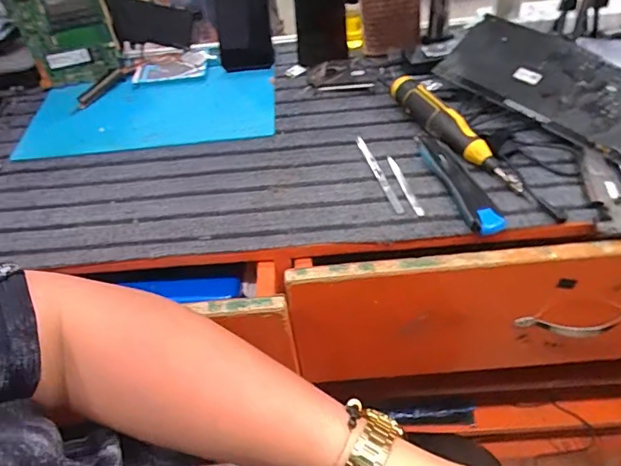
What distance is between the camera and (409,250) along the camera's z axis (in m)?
0.50

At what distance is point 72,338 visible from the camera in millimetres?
330

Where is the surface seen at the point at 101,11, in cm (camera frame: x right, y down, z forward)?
(-33.3, -35.4, 78.9)

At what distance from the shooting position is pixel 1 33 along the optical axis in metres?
0.79

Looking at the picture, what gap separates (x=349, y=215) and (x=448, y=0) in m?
0.44

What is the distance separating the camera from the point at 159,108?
0.72m

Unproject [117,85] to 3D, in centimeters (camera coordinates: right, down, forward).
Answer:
(-30.7, -23.5, 78.8)

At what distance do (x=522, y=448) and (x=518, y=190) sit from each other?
62.8 cm

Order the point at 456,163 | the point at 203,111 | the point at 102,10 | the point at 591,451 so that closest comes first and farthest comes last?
the point at 456,163 → the point at 203,111 → the point at 102,10 → the point at 591,451

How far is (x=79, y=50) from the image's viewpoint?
0.79 metres

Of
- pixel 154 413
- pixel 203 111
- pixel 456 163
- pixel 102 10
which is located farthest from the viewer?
pixel 102 10

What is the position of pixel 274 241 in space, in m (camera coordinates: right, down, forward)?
(-0.037, 0.009, 0.516)

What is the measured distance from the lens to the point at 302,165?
599mm

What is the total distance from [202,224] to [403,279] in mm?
225

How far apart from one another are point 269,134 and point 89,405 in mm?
407

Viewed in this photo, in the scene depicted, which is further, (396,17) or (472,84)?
(396,17)

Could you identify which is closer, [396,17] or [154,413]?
[154,413]

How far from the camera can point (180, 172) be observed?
2.012 feet

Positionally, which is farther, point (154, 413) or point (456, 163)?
point (456, 163)

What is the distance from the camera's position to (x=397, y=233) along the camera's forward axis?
50.3 centimetres

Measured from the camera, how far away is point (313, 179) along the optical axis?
1.902 feet

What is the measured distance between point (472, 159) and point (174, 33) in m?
0.55

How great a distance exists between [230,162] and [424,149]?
23.6 centimetres
